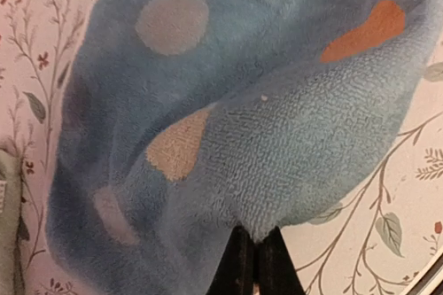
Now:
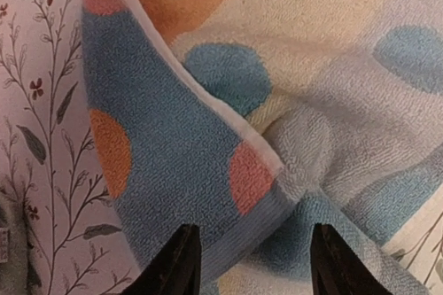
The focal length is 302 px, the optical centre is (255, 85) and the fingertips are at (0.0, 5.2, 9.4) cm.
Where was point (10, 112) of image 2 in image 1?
[18, 81]
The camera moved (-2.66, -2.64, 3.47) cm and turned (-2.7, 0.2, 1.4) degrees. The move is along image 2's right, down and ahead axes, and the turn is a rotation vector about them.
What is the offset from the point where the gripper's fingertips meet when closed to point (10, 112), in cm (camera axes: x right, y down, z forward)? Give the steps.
Same point in image 1: (18, 81)
Lens distortion: too large to triangulate
Estimated depth ≈ 16.1 cm
Right of the camera ≈ -16.9 cm
Down from the camera ≈ 1.8 cm
From the fingertips = (right, down, depth) − fingertips = (-16.9, 1.8, 16.1) − (0.0, 5.2, 9.4) = (-16.9, -3.4, 6.7) cm
If I closed now, would that point be between the fingertips? no
